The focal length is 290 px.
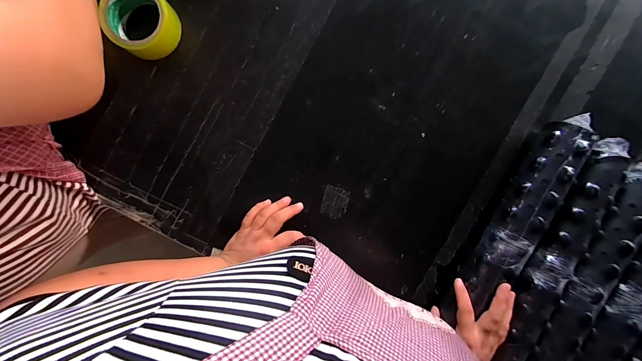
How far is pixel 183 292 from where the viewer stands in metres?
0.253

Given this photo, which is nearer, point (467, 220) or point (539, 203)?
point (539, 203)

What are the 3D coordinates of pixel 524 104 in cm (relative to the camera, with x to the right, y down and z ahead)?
(34.5, -12.9, 48.7)

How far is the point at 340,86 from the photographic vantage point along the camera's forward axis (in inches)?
18.40

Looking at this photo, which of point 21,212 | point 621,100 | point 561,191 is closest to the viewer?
point 21,212

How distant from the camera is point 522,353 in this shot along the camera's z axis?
441 mm

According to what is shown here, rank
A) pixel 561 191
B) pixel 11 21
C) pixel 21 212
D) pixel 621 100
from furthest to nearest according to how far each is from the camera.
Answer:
pixel 621 100, pixel 561 191, pixel 21 212, pixel 11 21

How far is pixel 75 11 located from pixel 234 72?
213 millimetres

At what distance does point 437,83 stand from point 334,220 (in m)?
0.282

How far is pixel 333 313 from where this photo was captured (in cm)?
26.6

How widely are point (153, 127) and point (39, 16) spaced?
9.13 inches

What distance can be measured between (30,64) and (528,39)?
25.71 inches

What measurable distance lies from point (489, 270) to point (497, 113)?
0.255 meters

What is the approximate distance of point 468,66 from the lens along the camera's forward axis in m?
0.474

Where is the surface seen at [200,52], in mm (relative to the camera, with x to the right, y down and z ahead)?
(-194, -206, 461)

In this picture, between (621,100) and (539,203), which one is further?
(621,100)

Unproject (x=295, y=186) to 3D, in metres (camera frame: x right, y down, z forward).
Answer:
(-0.043, 0.011, 0.481)

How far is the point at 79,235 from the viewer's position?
18.82 inches

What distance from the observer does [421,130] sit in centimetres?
47.7

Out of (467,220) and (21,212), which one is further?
(467,220)

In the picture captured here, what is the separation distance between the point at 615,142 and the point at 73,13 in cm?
71.6

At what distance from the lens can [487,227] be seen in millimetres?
473

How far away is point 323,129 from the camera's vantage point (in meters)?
0.473
